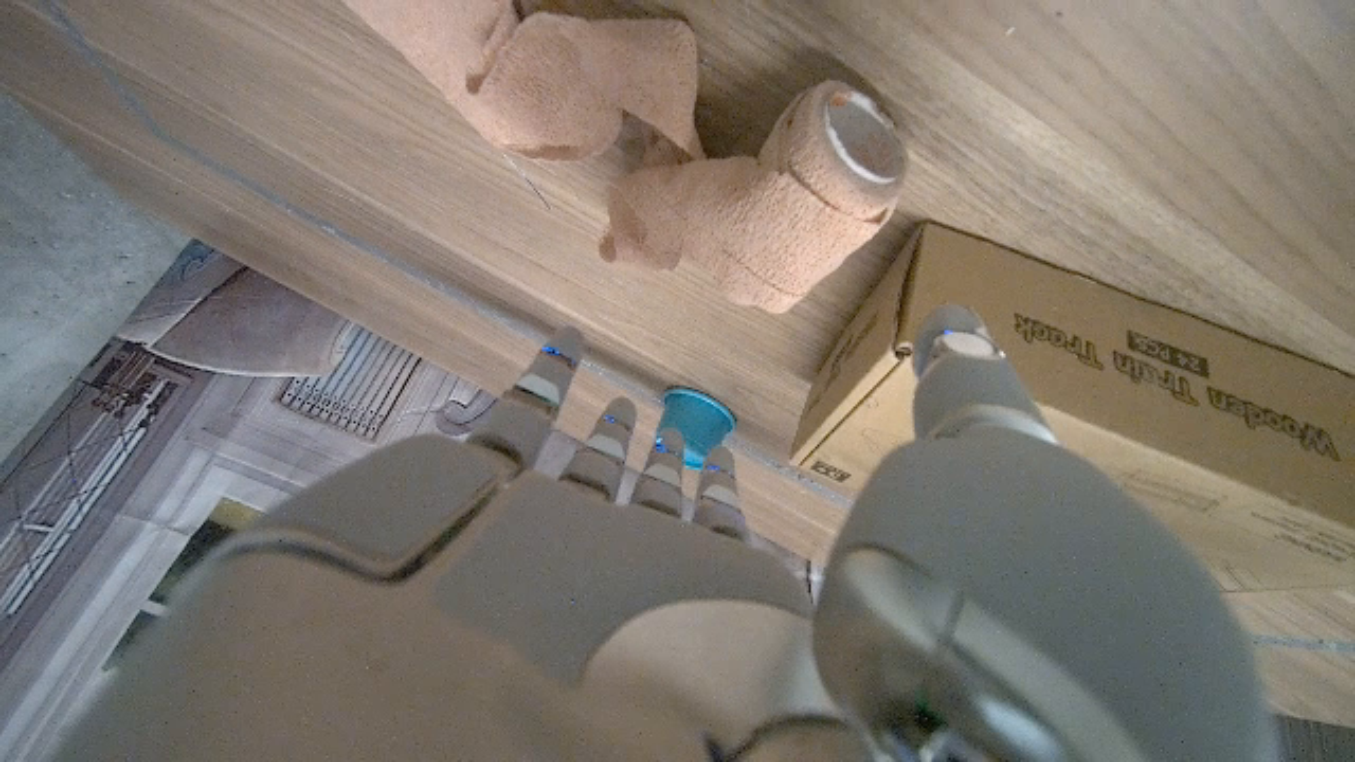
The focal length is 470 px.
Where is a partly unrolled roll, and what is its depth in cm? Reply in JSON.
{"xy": [769, 214], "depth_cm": 17.0}
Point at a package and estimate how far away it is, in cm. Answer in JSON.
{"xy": [1207, 415], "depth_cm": 18.0}
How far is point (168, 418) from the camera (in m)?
0.593
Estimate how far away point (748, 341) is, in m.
0.329
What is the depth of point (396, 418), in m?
0.670
